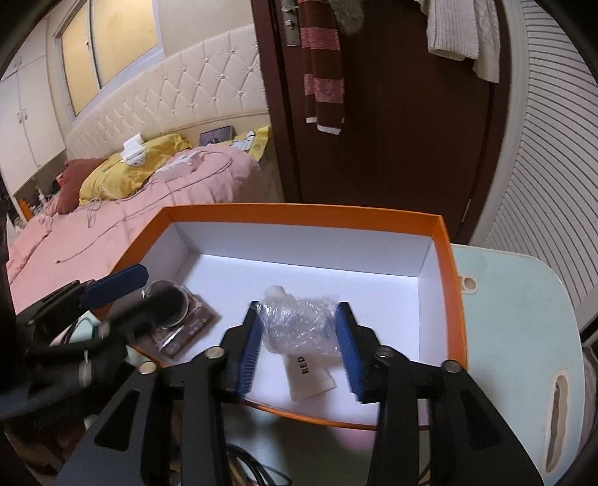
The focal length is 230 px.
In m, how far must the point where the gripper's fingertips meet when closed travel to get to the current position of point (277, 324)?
0.025

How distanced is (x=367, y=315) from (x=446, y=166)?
0.707 m

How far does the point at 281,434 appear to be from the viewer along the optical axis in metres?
0.109

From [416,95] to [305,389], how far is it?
73.1 cm

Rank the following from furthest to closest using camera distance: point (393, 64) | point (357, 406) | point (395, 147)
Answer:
point (395, 147)
point (393, 64)
point (357, 406)

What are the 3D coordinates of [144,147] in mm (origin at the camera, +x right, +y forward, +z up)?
(-587, 679, 394)

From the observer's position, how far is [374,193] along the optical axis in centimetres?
78.0

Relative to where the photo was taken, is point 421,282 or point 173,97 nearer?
point 421,282

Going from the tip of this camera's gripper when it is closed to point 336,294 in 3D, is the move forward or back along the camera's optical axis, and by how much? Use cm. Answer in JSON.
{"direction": "forward", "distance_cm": 5.3}

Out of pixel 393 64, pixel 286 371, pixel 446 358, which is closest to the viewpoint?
pixel 446 358

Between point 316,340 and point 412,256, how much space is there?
0.102m

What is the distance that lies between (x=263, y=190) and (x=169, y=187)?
0.970ft

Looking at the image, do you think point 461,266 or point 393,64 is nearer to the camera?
point 461,266

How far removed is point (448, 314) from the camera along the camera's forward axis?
0.334 ft

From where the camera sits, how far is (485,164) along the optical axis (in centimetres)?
53.6

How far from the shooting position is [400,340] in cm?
14.4

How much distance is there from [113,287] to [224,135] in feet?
2.494

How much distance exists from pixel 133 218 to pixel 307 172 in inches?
23.31

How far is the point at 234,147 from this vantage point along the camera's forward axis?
2.192ft

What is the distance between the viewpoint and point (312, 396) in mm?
126

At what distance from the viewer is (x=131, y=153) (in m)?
0.679

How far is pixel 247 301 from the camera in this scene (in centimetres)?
18.8

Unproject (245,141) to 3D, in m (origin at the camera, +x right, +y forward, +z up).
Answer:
(-0.170, 0.685, 0.356)

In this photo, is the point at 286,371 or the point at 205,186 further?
the point at 205,186

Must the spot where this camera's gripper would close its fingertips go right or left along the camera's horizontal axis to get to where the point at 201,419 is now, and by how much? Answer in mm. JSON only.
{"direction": "left", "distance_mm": 27}

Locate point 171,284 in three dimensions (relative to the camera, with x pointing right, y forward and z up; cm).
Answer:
(-10.2, 16.6, -2.7)

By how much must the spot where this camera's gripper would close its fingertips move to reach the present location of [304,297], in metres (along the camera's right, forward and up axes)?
(0.005, 0.056, -0.001)
